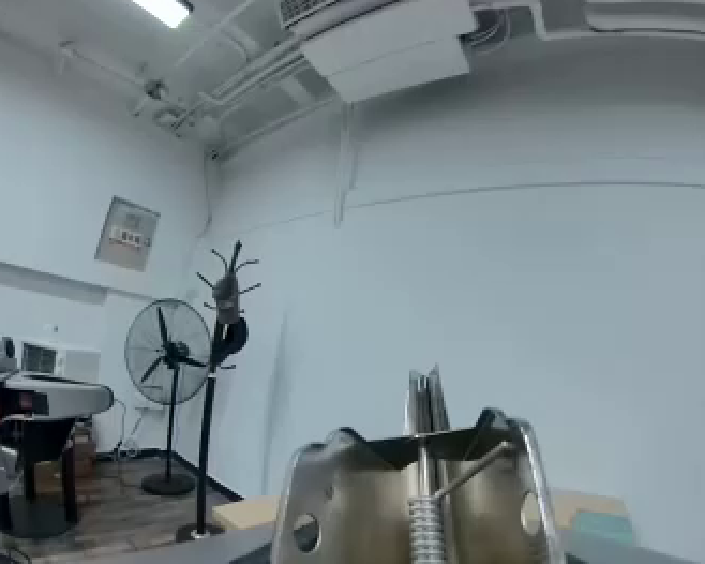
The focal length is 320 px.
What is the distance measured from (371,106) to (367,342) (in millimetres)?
1819

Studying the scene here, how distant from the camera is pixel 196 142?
334.8 cm

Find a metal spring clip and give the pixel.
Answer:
(421,547)

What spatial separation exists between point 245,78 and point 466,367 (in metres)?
2.697

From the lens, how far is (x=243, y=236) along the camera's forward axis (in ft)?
9.454

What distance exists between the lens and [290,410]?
6.458ft

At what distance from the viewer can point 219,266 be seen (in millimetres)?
2929

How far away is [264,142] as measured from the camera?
319.8 centimetres

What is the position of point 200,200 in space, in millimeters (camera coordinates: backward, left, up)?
(-3385, 1588, 878)

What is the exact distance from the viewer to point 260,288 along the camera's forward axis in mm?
2511

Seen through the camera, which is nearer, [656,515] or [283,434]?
[656,515]

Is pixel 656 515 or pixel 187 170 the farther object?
pixel 187 170

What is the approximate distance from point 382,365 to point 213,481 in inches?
72.72

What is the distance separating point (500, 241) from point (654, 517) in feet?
4.646

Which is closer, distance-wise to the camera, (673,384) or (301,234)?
(673,384)

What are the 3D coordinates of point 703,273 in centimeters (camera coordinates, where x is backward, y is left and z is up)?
(-88.6, -141.7, 12.3)

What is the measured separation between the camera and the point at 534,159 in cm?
152.0

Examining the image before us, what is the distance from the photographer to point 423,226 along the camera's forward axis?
179.1cm
